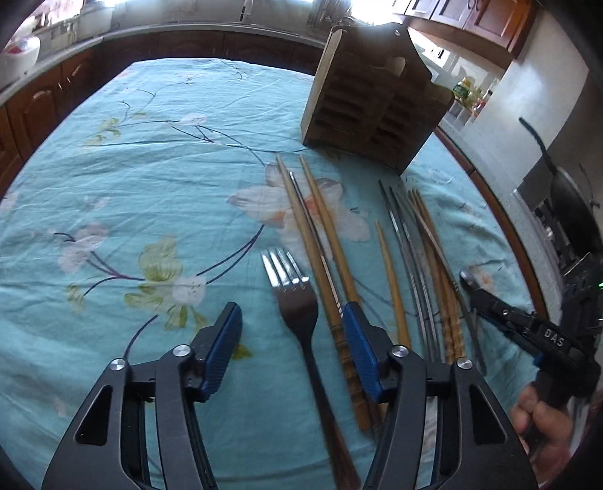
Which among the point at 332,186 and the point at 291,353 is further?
the point at 332,186

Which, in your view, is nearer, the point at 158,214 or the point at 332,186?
the point at 158,214

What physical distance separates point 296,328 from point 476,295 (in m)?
0.177

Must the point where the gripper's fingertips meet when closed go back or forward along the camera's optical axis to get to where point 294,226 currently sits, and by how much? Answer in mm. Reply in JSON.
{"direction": "forward", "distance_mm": 40}

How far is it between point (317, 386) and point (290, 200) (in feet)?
0.447

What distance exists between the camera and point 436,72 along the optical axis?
0.789 m

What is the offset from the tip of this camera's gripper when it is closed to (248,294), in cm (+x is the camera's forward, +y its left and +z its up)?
(0.1, 2.4, 0.7)

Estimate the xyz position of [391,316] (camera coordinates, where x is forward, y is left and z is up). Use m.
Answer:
(0.150, -0.072, -0.050)

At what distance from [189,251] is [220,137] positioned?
13.5cm

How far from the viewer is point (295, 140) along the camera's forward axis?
23.9cm

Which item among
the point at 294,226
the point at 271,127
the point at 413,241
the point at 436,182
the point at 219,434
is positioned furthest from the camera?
the point at 436,182

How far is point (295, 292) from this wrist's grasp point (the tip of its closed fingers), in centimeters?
1.0

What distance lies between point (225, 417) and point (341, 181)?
213mm

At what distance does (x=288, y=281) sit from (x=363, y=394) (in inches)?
3.30

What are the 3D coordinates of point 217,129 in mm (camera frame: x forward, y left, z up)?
(214, 76, 124)

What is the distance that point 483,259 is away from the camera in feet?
0.774

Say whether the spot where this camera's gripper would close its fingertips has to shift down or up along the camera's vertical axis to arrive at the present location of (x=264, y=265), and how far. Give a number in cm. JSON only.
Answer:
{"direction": "up", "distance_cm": 2.4}

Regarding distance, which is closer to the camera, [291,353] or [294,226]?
[291,353]

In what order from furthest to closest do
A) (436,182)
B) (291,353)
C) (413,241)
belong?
(436,182)
(413,241)
(291,353)

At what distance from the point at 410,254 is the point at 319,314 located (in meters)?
0.112

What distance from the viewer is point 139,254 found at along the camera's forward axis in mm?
123

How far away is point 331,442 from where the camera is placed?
94 millimetres

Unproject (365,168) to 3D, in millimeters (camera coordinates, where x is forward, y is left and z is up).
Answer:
(249, -86, 91)

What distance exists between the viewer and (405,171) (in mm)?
283

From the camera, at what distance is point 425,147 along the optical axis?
15.10 inches

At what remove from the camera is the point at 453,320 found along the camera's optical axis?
6.34 inches

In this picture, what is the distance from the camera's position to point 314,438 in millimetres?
94
